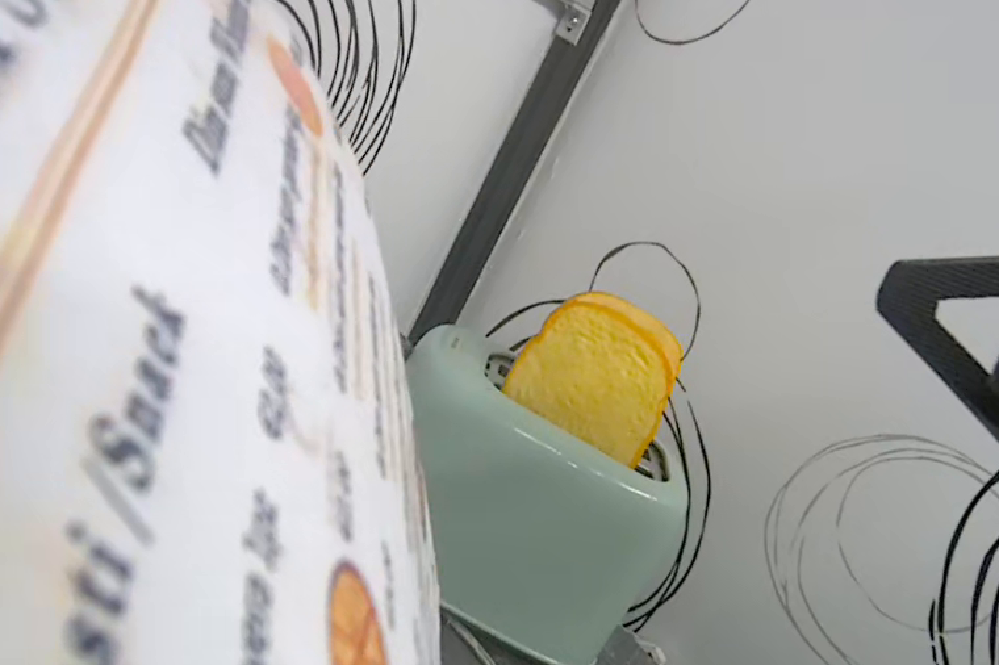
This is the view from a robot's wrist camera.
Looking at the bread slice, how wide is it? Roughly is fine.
Measured across, the bread slice comes to 10cm.
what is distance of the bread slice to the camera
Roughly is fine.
The bread slice sits 61cm from the camera.
